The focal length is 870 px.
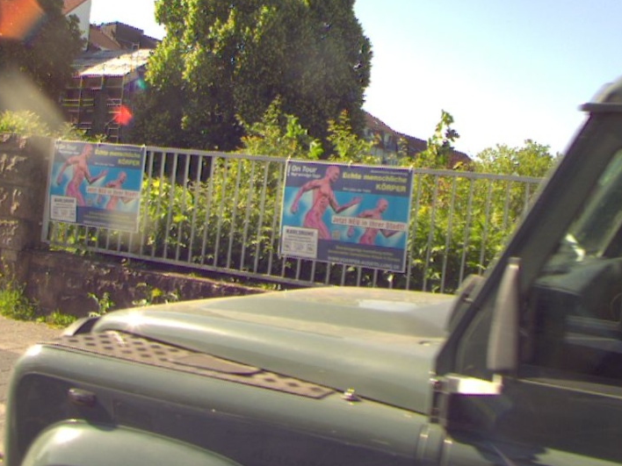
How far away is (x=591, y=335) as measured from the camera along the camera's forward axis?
171 centimetres

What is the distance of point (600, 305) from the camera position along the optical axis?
5.61ft

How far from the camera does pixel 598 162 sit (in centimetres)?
168

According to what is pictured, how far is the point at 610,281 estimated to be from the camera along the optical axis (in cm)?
171

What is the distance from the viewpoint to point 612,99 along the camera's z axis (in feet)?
5.59

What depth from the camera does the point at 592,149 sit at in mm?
1644
